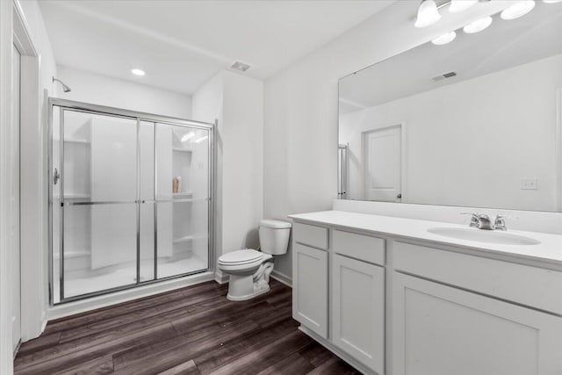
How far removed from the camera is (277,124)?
289 centimetres

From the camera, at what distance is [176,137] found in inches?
113

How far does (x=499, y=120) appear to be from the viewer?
135 cm

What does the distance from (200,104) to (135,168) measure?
4.34 ft

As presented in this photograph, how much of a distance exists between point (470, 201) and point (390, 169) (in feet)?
1.77

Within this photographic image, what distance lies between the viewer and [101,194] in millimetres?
2418

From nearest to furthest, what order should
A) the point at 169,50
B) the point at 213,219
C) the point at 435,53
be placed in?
1. the point at 435,53
2. the point at 169,50
3. the point at 213,219

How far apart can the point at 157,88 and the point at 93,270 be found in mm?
2443

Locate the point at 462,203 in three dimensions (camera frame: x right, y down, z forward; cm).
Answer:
(110, 10, 148)

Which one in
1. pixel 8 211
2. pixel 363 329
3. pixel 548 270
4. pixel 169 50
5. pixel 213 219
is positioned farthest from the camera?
pixel 213 219

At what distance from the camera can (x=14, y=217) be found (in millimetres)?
1558

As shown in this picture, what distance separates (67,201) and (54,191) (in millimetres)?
148

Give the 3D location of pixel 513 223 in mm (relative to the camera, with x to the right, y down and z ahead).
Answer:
(1241, 192, 1297)

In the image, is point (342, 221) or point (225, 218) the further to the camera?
point (225, 218)

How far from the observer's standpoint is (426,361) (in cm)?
112

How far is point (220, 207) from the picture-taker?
282 centimetres

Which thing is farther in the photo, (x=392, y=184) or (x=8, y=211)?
(x=392, y=184)

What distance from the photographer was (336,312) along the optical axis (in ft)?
4.98

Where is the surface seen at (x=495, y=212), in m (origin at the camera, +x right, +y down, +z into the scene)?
(1.20, 0.14, 1.35)

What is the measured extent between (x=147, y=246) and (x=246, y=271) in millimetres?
1219

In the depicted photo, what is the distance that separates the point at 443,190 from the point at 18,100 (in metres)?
2.92

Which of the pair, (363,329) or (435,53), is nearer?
(363,329)

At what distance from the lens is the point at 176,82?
10.6ft
